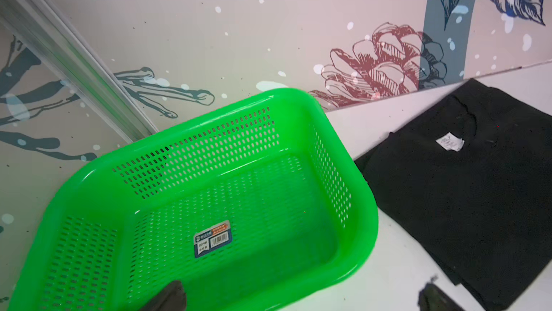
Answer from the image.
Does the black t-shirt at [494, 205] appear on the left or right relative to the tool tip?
Looks like right.
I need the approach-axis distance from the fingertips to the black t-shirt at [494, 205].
17.9 centimetres along the approach axis.
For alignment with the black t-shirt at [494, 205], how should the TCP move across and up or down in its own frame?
Shift 23.5 centimetres to the right and 10.0 centimetres down.
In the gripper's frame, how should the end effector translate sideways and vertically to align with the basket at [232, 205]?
Aligning the claw with the basket at [232, 205] in the gripper's frame takes 11.2 centimetres to the left and 14.6 centimetres down.
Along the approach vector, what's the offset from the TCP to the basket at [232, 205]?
Approximately 24.0 centimetres.
